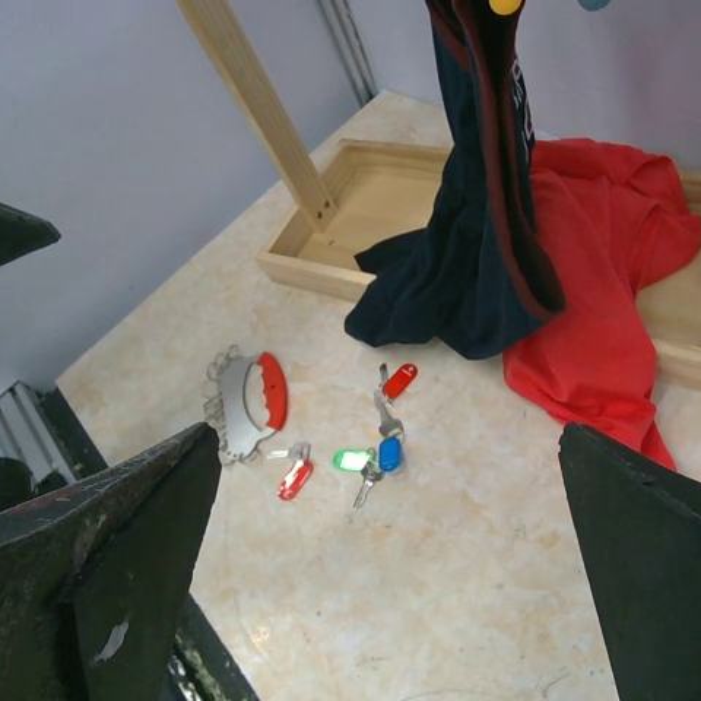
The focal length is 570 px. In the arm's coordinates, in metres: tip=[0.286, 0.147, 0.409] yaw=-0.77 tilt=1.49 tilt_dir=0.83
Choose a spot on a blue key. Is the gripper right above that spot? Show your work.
Blue key: pixel (390, 449)
Going straight down, the gripper lands at: (532, 652)
Error right in the image ≈ -0.121 m
Error up in the image ≈ 0.193 m
Image right, in the arm's axes = (cos(yaw), sin(yaw)) = (cos(-0.77), sin(-0.77)) = (0.718, -0.696)
Image up, in the arm's axes = (-sin(yaw), cos(yaw)) = (0.696, 0.718)
Move = error right · image right + error up · image up = -0.121 · (0.718, -0.696) + 0.193 · (0.696, 0.718) = (0.047, 0.223) m
Goal = tip + move = (0.286, 0.147) + (0.047, 0.223) = (0.333, 0.370) m
Length of the move = √(0.047² + 0.223²) = 0.228 m
Lined up (within 0.02 m)? 0.228 ≥ 0.02, so no
